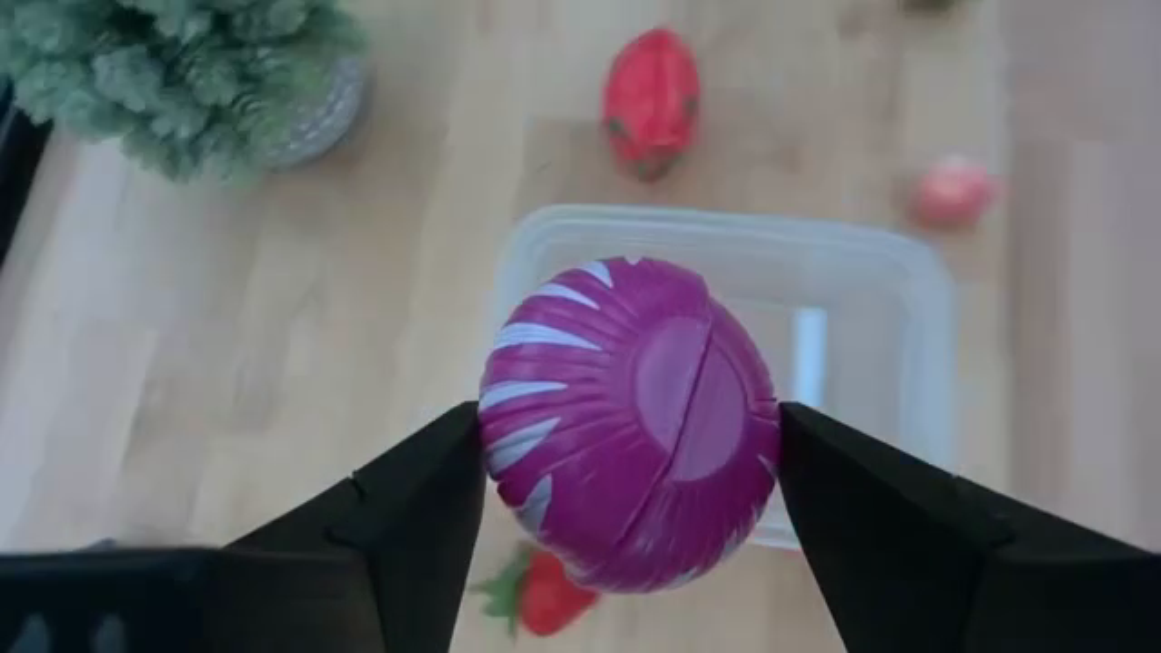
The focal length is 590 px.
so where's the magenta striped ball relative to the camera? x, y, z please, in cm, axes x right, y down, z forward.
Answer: (0.7, 1.1, 8.5)
